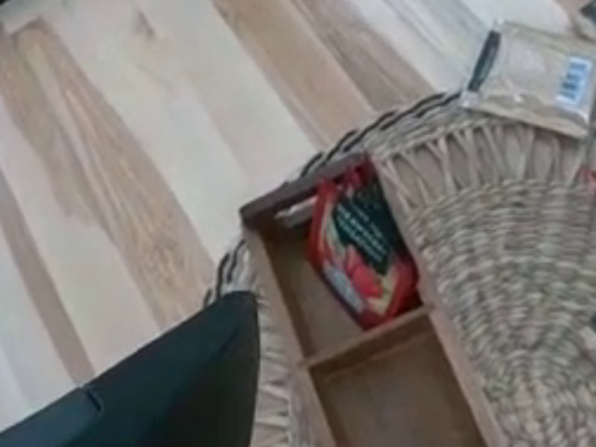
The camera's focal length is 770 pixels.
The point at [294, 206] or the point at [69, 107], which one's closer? The point at [294, 206].
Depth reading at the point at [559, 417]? 0.375 meters.
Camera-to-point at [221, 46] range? 0.514 meters.
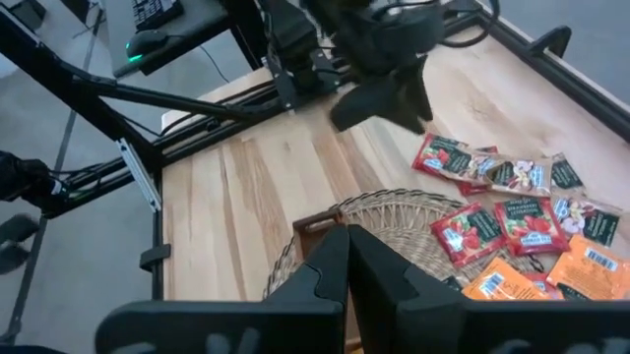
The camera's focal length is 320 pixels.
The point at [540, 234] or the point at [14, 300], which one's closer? The point at [540, 234].
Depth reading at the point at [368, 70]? 0.349 meters.
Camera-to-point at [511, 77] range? 0.546 meters.
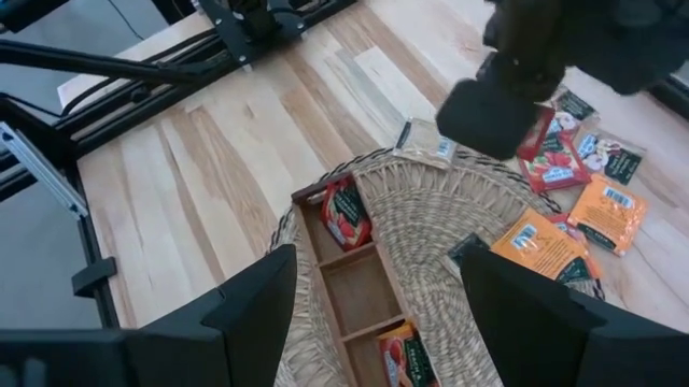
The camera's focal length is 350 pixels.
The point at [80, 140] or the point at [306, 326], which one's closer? The point at [306, 326].
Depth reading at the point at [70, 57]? 0.438 meters.
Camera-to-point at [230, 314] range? 0.064 meters.
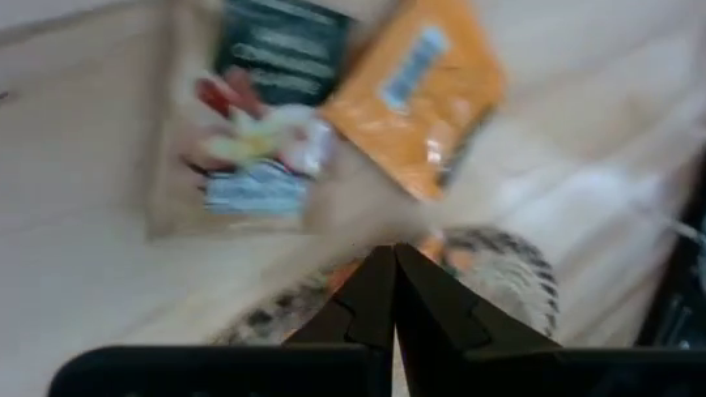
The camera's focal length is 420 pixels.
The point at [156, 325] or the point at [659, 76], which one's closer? The point at [156, 325].
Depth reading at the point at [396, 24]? 0.137 meters.
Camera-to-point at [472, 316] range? 0.068 meters.
